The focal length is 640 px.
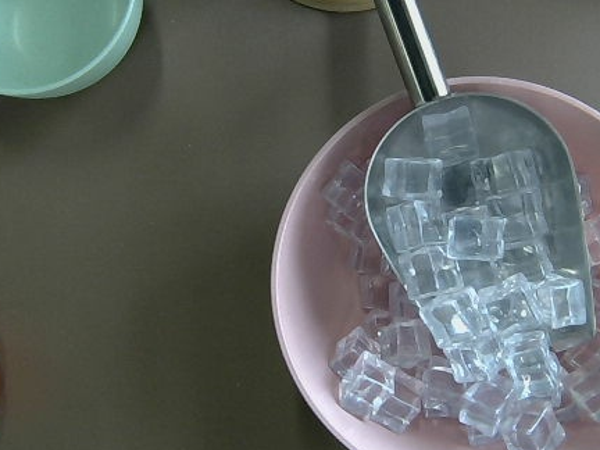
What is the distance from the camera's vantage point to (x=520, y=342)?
0.30 meters

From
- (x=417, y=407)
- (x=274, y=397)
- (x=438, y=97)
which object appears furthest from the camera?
(x=274, y=397)

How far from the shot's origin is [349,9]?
41.3 centimetres

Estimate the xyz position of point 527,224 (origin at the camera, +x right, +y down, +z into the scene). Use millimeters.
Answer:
(110, 0, 305)

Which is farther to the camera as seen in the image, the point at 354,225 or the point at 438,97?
the point at 354,225

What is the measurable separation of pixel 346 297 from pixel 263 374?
7.5 centimetres

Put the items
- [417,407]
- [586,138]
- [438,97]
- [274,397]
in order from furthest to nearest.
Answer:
[274,397], [417,407], [586,138], [438,97]

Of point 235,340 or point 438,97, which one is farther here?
point 235,340

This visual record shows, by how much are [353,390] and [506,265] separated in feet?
0.33

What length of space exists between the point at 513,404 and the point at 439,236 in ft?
0.29

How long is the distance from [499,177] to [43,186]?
292mm

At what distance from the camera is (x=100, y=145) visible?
428mm

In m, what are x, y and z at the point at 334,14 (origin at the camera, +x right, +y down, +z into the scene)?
(0.022, -0.137, 0.417)

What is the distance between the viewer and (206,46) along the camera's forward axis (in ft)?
1.39

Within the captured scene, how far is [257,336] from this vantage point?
1.330 ft

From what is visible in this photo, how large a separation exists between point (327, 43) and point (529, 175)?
174 mm

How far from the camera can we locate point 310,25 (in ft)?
1.37

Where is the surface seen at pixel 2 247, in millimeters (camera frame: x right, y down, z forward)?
(-194, 15, 430)

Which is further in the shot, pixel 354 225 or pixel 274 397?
pixel 274 397

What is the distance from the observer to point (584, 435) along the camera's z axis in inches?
12.10

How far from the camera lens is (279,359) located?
40.3 cm

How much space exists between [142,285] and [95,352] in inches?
2.04

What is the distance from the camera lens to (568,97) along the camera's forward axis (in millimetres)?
300
